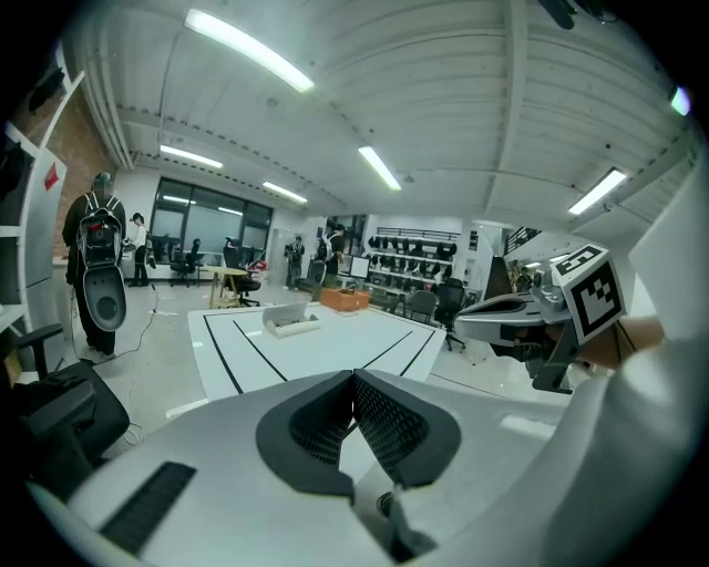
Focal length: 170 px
> nearer the camera? the spot at [383, 302] or the spot at [337, 168]
spot at [383, 302]
> Please verify whether the lens is less than 2 meters from the spot at [417, 210]. Yes or no?
no
> What is the distance between the camera and the spot at [464, 364], in m? Just the number.
1.90
> Depth-wise, which is further back, the spot at [379, 257] or the spot at [252, 327]?
spot at [379, 257]
> If I'm looking through this camera, how far away is the spot at [397, 363], in m? Just the number.
0.39
